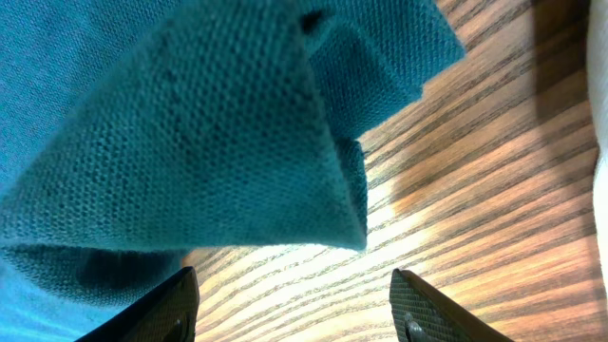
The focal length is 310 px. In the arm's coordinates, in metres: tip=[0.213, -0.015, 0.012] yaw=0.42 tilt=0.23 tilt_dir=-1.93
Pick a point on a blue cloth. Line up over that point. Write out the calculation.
Blue cloth: pixel (191, 107)
Where the gripper would land: (311, 226)
Error right in the image ≈ -0.019 m
Error up in the image ≈ 0.060 m
Image right, in the arm's axes = (cos(yaw), sin(yaw)) = (cos(0.42), sin(0.42)) = (0.913, 0.408)
Image up, in the arm's axes = (-sin(yaw), cos(yaw)) = (-0.408, 0.913)
Move = error right * image right + error up * image up = -0.019 * (0.913, 0.408) + 0.060 * (-0.408, 0.913) = (-0.042, 0.047) m
Goal = tip + move = (0.213, -0.015) + (-0.042, 0.047) = (0.171, 0.032) m
Distance to move = sqrt((-0.042)^2 + 0.047^2) = 0.063 m
Lined up to begin with (within 0.02 m)? 0.063 >= 0.02, so no
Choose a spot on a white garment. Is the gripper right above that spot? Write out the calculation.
White garment: pixel (600, 93)
Where the gripper would land: (311, 226)
Error right in the image ≈ 0.061 m
Error up in the image ≈ 0.059 m
Image right, in the arm's axes = (cos(yaw), sin(yaw)) = (cos(0.42), sin(0.42)) = (0.913, 0.408)
Image up, in the arm's axes = (-sin(yaw), cos(yaw)) = (-0.408, 0.913)
Move = error right * image right + error up * image up = 0.061 * (0.913, 0.408) + 0.059 * (-0.408, 0.913) = (0.032, 0.079) m
Goal = tip + move = (0.213, -0.015) + (0.032, 0.079) = (0.245, 0.064) m
Distance to move = sqrt(0.032^2 + 0.079^2) = 0.085 m
Lined up (within 0.02 m)? 0.085 >= 0.02, so no
